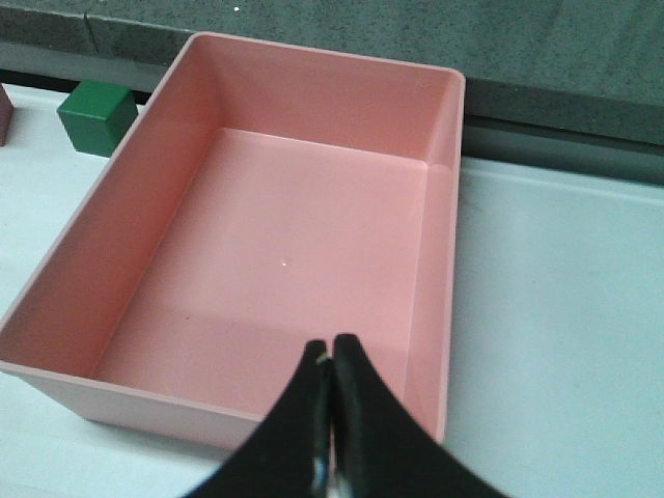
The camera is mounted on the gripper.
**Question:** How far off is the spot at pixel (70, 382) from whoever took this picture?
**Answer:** Estimated at 259 millimeters.

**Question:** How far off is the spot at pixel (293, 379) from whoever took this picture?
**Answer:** Estimated at 93 millimeters.

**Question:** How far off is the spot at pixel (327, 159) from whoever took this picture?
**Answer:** Estimated at 503 millimeters.

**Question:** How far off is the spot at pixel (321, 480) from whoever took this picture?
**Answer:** Estimated at 64 millimeters.

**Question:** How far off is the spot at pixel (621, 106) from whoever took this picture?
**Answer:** Estimated at 438 millimeters.

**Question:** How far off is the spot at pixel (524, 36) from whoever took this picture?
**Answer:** Estimated at 488 millimeters.

